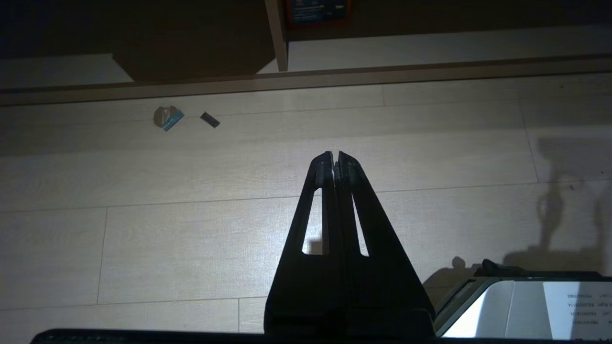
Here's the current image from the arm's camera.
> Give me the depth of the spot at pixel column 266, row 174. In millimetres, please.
From the viewpoint of this photo, the spot at pixel column 266, row 174 is 674mm away.
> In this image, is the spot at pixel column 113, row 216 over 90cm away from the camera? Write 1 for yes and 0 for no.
0
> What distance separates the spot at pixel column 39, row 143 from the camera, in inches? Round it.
Looking through the camera, the spot at pixel column 39, row 143 is about 28in away.
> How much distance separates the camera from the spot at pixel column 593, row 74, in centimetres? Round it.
The spot at pixel column 593, row 74 is at a depth of 71cm.
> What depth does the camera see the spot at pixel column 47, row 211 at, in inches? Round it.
The distance between the lens and the spot at pixel column 47, row 211 is 26in.
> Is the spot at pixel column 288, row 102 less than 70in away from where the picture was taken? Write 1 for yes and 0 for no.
1
